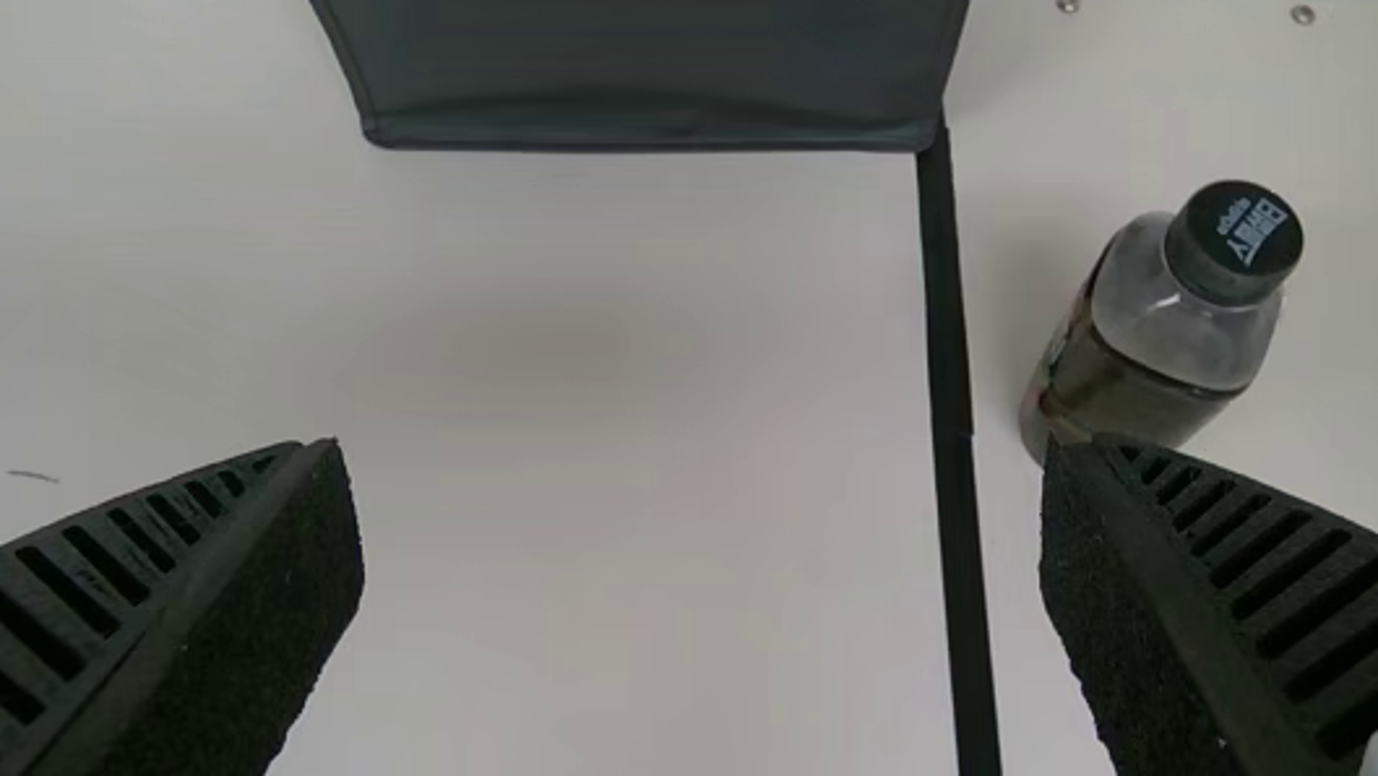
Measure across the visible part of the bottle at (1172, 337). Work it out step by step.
Physical span ≈ 6.5 cm
Endpoints: (1084, 286), (1248, 382)
Apparent span = √((1248 − 1084)² + (382 − 286)²) = 190 px
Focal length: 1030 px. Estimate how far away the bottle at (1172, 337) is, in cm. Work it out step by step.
Distance from the camera = focal length × physical span ÷ apparent span = 1030 × 6.5 ÷ 190 = 35.2 cm
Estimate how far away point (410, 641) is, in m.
0.419
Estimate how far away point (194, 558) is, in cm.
9.0
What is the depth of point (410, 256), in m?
0.497
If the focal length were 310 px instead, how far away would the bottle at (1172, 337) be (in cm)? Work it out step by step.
Distance from the camera = focal length × physical span ÷ apparent span = 310 × 6.5 ÷ 190 = 10.6 cm
